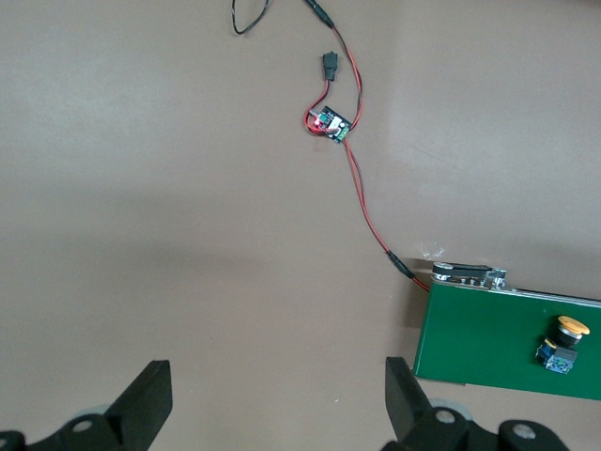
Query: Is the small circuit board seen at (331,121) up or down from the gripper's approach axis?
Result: Up
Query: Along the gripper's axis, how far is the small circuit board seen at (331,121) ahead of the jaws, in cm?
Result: 39.2 cm
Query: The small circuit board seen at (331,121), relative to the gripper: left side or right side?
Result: Right
